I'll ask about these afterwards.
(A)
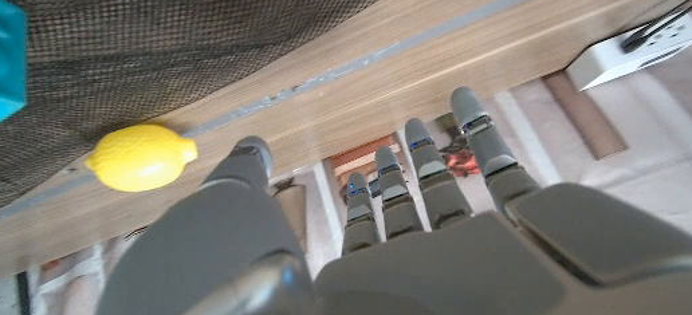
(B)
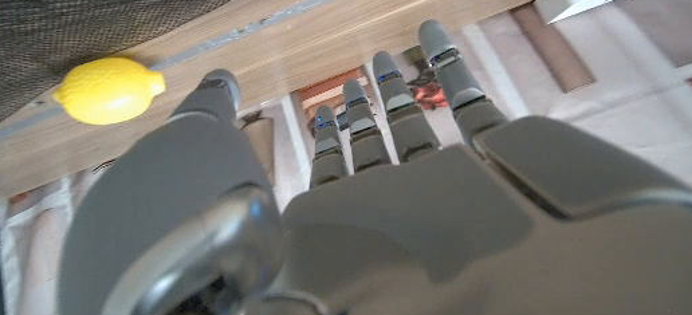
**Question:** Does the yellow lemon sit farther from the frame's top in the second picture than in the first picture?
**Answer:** No

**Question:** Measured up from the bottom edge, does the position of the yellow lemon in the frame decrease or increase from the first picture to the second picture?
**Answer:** Increase

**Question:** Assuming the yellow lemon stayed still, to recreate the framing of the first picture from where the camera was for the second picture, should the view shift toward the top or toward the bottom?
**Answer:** Toward the top

